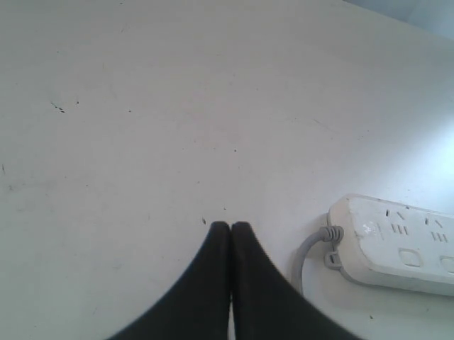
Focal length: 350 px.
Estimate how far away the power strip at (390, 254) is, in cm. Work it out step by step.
Physical span ≈ 6.8 cm
Edge pixels: (386, 286), (398, 203)
Span in pixels = √((398 − 386)² + (286 − 203)²) = 84 px
Depth = focal length × physical span / span in pixels = 350 × 6.8 / 84 = 28.3 cm
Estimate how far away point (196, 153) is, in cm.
28.1
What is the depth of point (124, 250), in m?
0.208
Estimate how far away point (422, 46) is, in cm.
65.0
